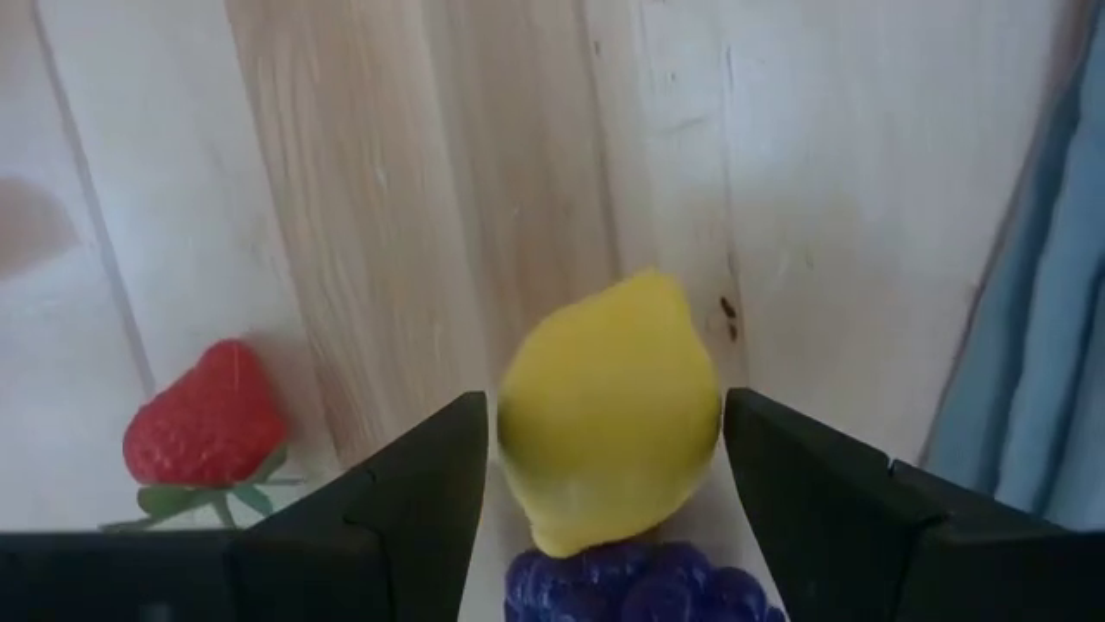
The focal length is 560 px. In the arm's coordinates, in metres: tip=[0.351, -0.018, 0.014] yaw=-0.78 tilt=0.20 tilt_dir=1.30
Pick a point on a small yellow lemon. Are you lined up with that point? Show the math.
Small yellow lemon: at (608, 410)
Spot straight below the gripper: (609, 409)
Gap right in the image ≈ 0.000 m
Gap up in the image ≈ 0.006 m
Image right, in the arm's axes = (cos(yaw), sin(yaw)) = (cos(-0.78), sin(-0.78)) = (0.711, -0.703)
Image up, in the arm's axes = (-sin(yaw), cos(yaw)) = (0.703, 0.711)
Move = gap right * image right + gap up * image up = 0.000 * (0.711, -0.703) + 0.006 * (0.703, 0.711) = (0.004, 0.004) m
New position = tip + move = (0.351, -0.018) + (0.004, 0.004) = (0.355, -0.014) m
Length of the move = sqrt(0.004^2 + 0.004^2) = 0.006 m
Lined up (within 0.02 m)? 0.006 < 0.02, so yes
